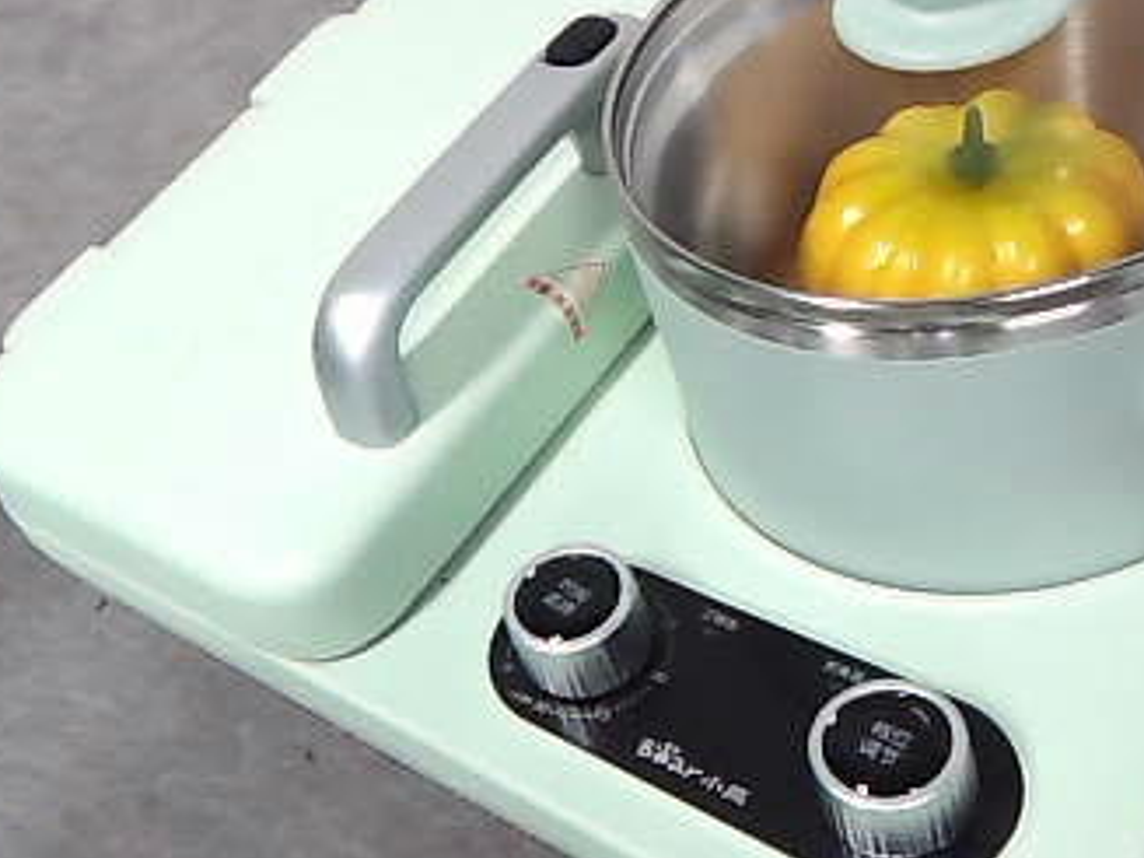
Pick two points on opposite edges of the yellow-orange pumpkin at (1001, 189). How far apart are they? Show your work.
Physical size ≈ 7.7 cm
Opposite edges: (797, 232), (1140, 160)
Apparent size = sqrt((1140 - 797)^2 + (232 - 160)^2) = 350 px
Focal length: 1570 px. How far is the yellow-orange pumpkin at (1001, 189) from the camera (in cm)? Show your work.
Distance = focal length * physical size / apparent size = 1570 * 7.7 / 350 = 34.5 cm
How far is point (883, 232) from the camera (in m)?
0.363
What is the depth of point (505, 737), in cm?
38.3
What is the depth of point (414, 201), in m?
0.402
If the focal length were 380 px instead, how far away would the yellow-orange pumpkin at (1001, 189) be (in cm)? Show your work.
Distance = focal length * physical size / apparent size = 380 * 7.7 / 350 = 8.4 cm
